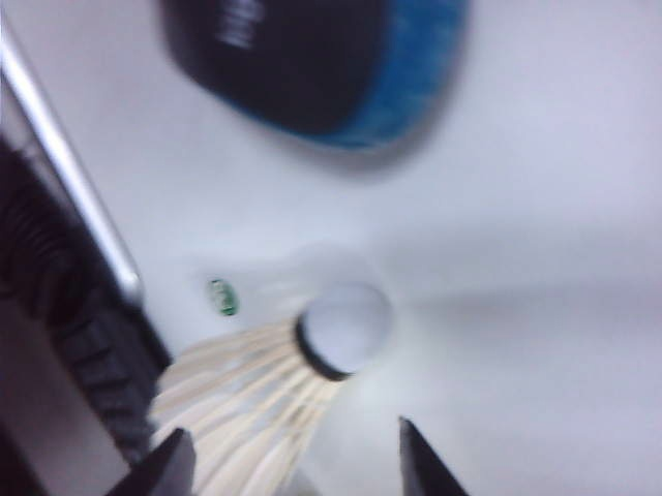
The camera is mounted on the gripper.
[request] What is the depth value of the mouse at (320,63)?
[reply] 8.4 cm
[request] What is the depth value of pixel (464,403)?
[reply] 14.2 cm
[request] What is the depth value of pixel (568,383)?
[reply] 11.6 cm
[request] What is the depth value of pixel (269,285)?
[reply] 18.2 cm
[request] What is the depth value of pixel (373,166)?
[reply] 12.6 cm
